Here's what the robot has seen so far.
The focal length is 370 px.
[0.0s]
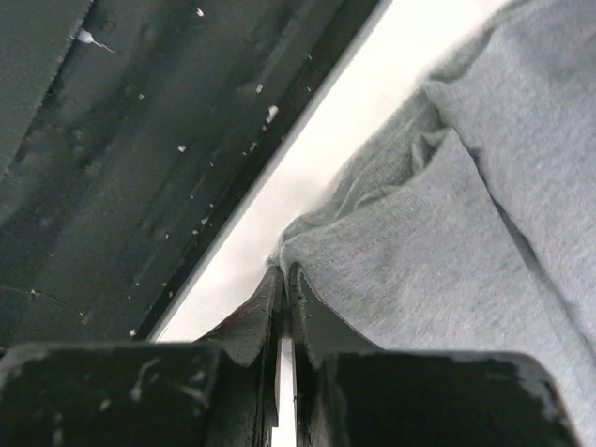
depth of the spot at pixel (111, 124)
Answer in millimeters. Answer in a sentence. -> The distance between the lens and the spot at pixel (111, 124) is 115 millimetres.
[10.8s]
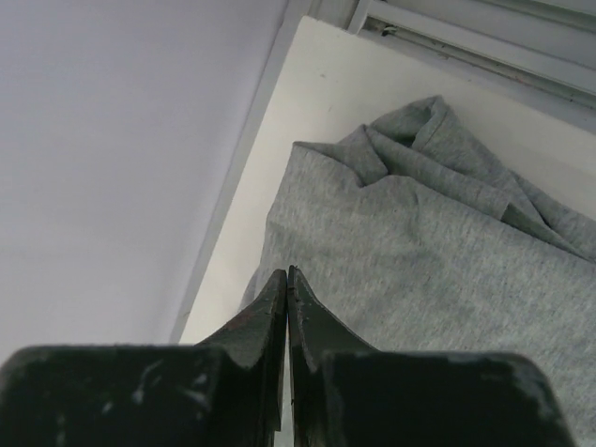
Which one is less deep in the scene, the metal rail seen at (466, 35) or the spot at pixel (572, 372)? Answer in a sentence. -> Between the metal rail seen at (466, 35) and the spot at pixel (572, 372), the lens is nearest to the spot at pixel (572, 372).
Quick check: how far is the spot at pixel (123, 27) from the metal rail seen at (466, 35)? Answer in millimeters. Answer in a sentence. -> The estimated distance from the metal rail seen at (466, 35) to the spot at pixel (123, 27) is 183 millimetres.
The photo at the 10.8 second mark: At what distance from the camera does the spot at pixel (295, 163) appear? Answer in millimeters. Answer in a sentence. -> The distance between the lens and the spot at pixel (295, 163) is 225 millimetres.
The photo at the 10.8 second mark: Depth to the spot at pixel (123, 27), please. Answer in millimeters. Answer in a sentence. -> The range from the camera to the spot at pixel (123, 27) is 188 millimetres.
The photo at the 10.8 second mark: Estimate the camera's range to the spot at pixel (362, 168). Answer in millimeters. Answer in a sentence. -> From the lens, the spot at pixel (362, 168) is about 227 millimetres away.
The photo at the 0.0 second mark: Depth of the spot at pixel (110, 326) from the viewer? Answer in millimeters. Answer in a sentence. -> Along the camera's viewing axis, the spot at pixel (110, 326) is 142 millimetres out.
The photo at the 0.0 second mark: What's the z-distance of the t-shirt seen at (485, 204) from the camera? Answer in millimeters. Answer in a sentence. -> Along the camera's viewing axis, the t-shirt seen at (485, 204) is 158 millimetres out.
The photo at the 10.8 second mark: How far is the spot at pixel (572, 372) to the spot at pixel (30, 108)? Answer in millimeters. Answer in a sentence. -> The straight-line distance between the spot at pixel (572, 372) and the spot at pixel (30, 108) is 290 millimetres.
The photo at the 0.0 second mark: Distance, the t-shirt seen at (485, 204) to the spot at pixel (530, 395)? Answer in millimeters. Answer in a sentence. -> The distance of the t-shirt seen at (485, 204) from the spot at pixel (530, 395) is about 142 millimetres.
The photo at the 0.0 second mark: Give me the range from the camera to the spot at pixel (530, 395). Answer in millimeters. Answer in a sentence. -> The picture puts the spot at pixel (530, 395) at a depth of 32 millimetres.
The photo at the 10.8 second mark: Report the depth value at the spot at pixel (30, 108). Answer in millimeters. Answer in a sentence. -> The spot at pixel (30, 108) is at a depth of 178 millimetres.
